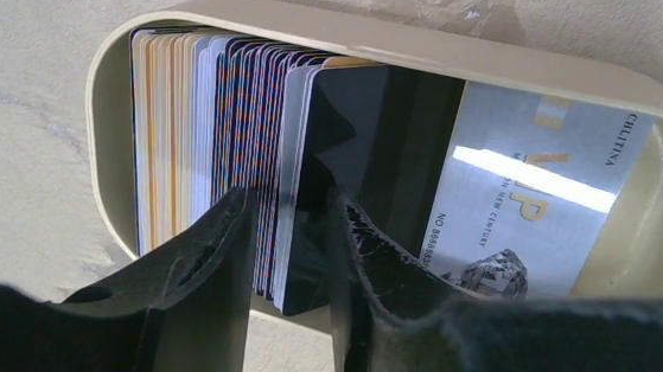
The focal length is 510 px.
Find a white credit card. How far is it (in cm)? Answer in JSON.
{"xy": [544, 151], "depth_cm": 14.2}
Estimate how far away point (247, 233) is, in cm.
12.0
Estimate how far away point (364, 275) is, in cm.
8.1
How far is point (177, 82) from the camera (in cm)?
14.8
